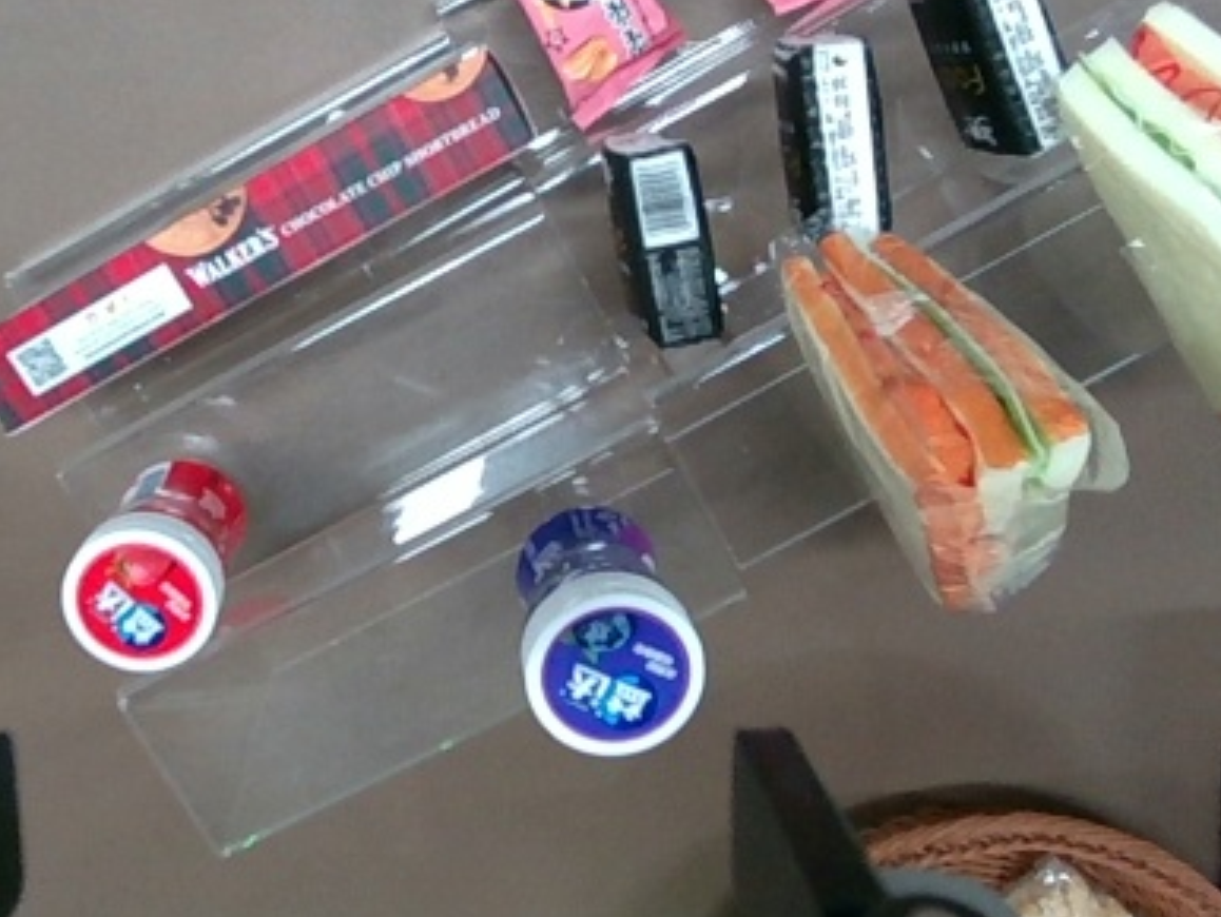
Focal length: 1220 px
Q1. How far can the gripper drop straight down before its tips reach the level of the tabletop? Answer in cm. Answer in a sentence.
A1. The tool tip's height over the tabletop is 42.8 centimeters.

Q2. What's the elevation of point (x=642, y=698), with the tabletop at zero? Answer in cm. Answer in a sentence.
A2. Measured up from the tabletop, point (x=642, y=698) is at 23.0 centimeters.

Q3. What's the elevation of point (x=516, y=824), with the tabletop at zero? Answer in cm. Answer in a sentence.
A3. Point (x=516, y=824) is 0.0 centimeters above the tabletop.

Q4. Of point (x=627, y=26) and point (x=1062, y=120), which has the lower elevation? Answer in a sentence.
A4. The one that's lower is point (x=627, y=26).

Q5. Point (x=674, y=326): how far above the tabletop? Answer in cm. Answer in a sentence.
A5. Relative to the tabletop, the height of point (x=674, y=326) is 14.0 centimeters.

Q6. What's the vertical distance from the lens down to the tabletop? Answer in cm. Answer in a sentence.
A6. The camera is 56.9 centimeters above the tabletop.

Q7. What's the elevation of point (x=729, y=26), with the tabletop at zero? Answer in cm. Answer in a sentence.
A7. Relative to the tabletop, the height of point (x=729, y=26) is 0.0 centimeters.

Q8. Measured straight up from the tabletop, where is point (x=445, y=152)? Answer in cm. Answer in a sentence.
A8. Point (x=445, y=152) is 11.0 centimeters above the tabletop.

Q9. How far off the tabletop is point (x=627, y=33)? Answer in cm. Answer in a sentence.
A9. Relative to the tabletop, the height of point (x=627, y=33) is 6.3 centimeters.

